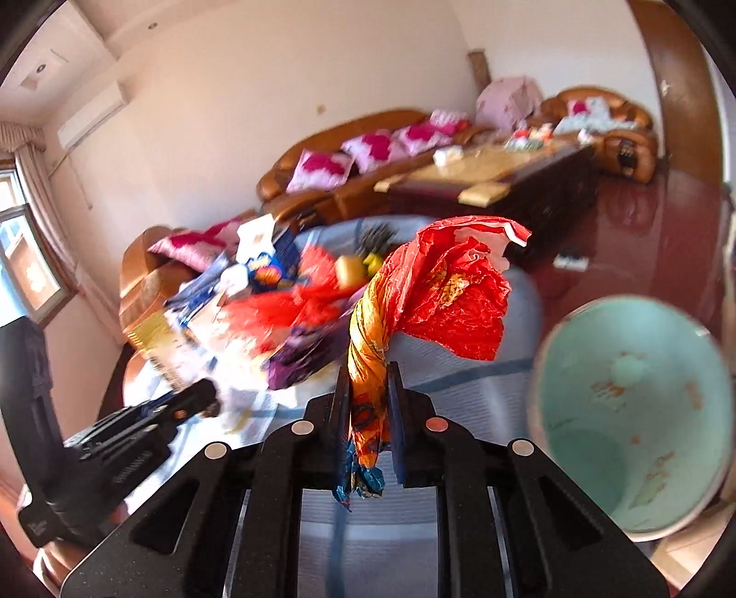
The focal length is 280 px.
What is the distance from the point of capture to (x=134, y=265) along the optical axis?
1.276m

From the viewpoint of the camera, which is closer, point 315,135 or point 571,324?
point 571,324

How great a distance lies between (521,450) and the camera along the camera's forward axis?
0.063 m

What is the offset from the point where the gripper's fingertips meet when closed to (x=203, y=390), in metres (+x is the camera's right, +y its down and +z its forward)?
(-0.112, 0.025, 0.037)

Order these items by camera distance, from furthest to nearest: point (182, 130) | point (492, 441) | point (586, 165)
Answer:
1. point (182, 130)
2. point (586, 165)
3. point (492, 441)

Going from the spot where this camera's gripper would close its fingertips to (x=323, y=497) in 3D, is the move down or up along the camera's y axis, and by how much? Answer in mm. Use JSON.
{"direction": "down", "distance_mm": 93}

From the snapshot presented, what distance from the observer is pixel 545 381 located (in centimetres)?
18.4

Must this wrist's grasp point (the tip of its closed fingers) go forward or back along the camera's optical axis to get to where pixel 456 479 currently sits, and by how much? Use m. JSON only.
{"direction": "back", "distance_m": 0.074}

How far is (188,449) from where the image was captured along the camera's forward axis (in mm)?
230

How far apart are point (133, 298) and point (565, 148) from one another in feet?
8.263

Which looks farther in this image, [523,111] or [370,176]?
[523,111]

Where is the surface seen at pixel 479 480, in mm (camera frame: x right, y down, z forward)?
(27, 42, 54)

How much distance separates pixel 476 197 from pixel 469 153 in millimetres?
745

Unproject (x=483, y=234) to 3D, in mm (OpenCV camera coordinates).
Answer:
(54, -31, 118)

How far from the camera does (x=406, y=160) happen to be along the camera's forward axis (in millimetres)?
2129

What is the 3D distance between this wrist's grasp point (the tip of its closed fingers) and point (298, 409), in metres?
0.132

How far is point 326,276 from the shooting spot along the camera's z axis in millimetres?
296

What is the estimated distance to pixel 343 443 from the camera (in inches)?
3.06

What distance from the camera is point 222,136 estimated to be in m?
2.112

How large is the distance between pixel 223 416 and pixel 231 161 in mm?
2715

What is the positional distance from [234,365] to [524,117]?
146.79 inches

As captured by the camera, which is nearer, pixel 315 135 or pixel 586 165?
pixel 586 165

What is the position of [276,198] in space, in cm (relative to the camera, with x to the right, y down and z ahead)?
(-73.4, -86.2, 219.3)

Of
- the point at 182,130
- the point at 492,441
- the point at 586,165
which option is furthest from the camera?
the point at 182,130

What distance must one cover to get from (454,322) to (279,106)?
9.815ft

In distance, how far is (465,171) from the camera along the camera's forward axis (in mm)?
1181

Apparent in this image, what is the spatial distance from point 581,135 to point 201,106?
3111mm
